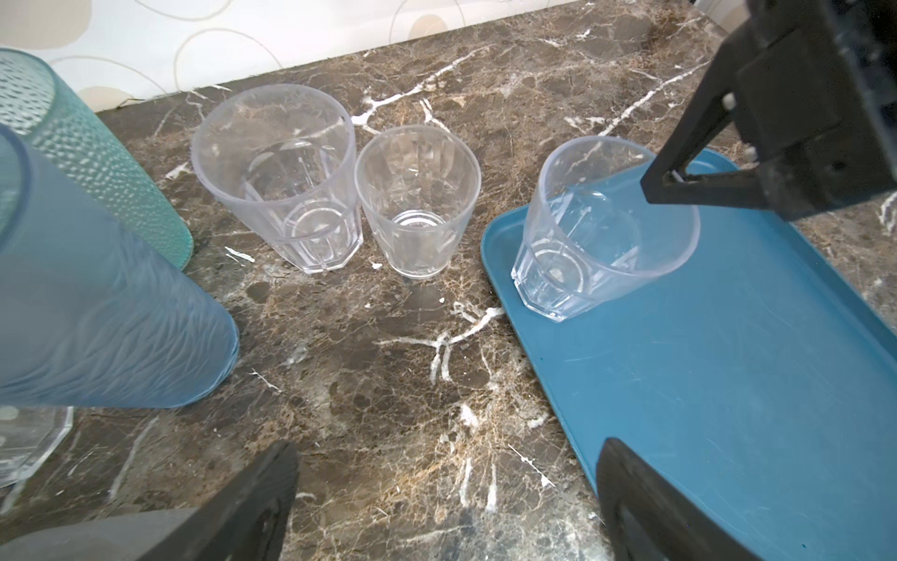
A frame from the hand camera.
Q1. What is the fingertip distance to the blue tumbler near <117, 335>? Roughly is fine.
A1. 135 mm

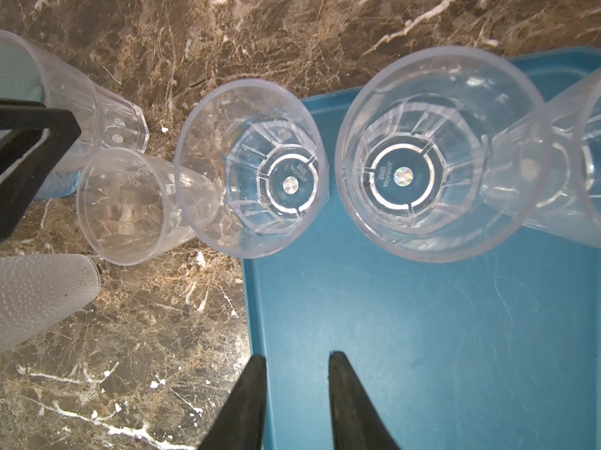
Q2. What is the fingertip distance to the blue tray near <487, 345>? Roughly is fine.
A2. 177 mm

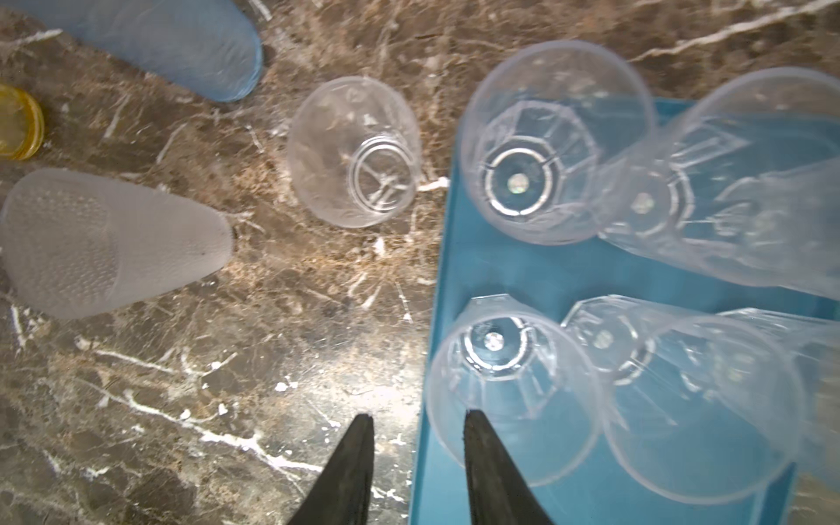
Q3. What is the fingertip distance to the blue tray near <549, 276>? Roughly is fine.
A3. 167 mm

